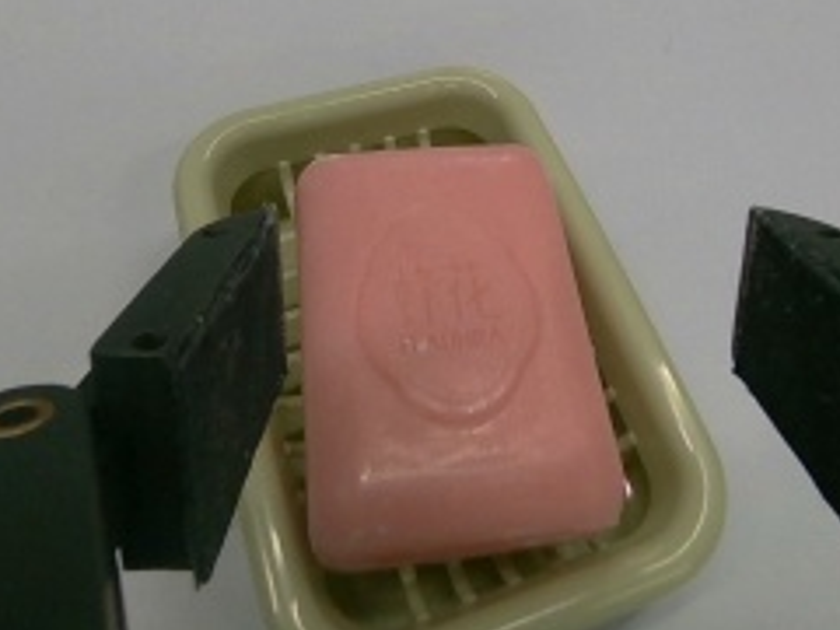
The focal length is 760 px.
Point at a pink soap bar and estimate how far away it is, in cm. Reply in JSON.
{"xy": [463, 460], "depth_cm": 12.5}
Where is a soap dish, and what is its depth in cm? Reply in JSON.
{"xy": [551, 589], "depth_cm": 12.9}
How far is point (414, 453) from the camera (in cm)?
12.5
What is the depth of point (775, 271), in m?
0.093
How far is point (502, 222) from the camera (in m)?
0.148
